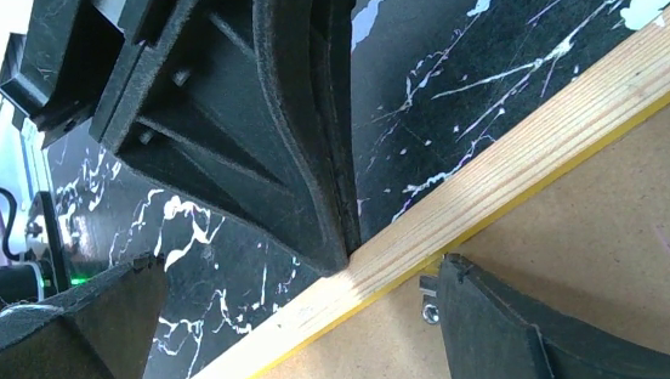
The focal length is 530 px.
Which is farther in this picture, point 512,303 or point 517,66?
point 517,66

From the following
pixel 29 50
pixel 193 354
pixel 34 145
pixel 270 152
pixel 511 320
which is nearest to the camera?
pixel 511 320

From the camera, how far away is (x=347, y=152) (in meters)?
0.154

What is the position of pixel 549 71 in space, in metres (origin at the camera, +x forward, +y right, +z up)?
(0.145, 0.058, 0.032)

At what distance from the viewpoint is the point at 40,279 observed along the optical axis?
0.444 meters

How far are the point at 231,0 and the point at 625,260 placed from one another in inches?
4.13

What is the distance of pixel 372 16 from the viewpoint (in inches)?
7.62

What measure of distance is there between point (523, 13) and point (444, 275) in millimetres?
77

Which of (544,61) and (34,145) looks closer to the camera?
(544,61)

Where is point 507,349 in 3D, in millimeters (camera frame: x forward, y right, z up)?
(93, 31, -28)

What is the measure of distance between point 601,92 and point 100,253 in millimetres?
362

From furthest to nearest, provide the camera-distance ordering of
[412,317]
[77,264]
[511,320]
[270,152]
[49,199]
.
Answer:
[49,199]
[77,264]
[412,317]
[270,152]
[511,320]

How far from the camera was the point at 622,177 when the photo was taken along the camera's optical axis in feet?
0.396

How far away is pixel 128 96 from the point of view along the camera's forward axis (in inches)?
5.13

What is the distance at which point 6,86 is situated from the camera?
0.127 metres

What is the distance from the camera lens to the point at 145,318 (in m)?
0.131

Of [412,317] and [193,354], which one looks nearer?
[412,317]

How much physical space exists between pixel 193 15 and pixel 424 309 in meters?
0.106

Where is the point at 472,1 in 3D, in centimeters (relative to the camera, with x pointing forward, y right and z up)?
(16.3, 4.2, 5.7)

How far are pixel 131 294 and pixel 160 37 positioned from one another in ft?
0.194

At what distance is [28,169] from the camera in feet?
1.776

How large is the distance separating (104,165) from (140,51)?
0.294 meters

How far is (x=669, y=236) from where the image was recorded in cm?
11.4
